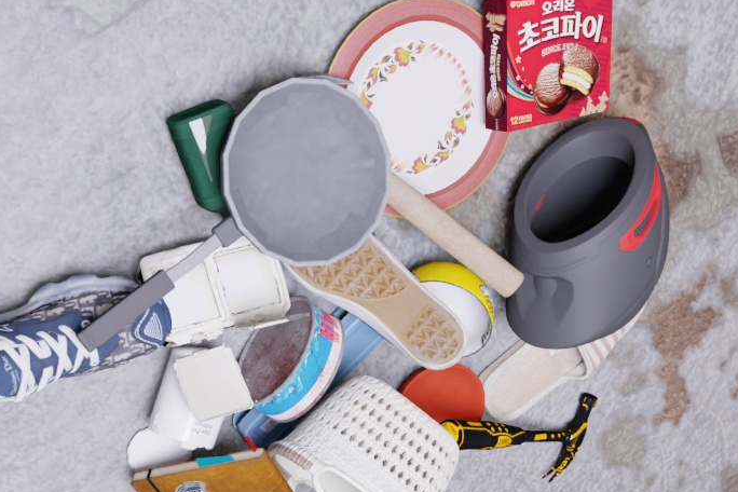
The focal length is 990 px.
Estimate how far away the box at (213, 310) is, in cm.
99.0
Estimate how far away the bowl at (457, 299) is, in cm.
111.9
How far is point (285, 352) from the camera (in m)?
1.026
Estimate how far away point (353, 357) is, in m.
1.105
